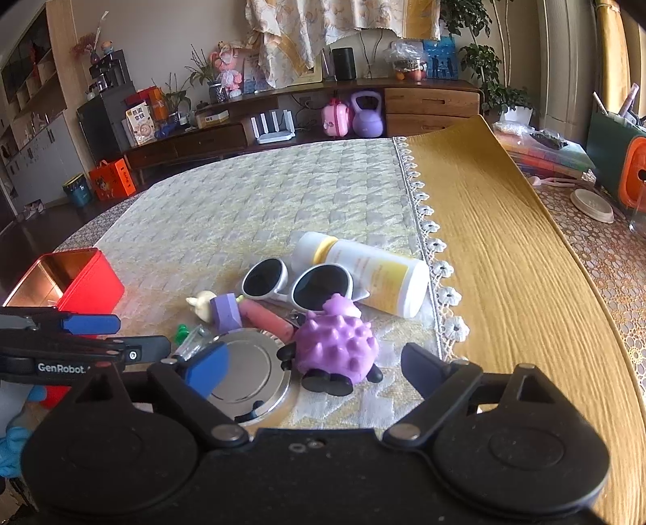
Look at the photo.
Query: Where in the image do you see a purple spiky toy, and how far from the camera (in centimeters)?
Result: (335, 343), 16.5 centimeters
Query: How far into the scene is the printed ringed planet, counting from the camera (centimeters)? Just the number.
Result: Not visible.
